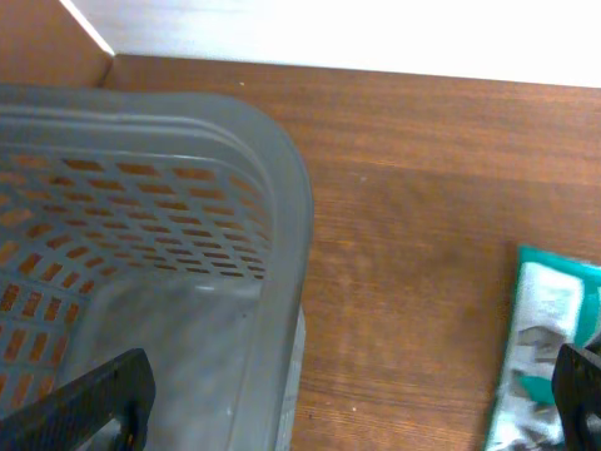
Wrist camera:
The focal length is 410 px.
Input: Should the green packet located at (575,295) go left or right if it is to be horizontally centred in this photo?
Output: left
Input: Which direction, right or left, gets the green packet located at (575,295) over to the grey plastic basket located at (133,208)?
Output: left
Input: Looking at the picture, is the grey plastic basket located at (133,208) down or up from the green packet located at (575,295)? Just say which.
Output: up
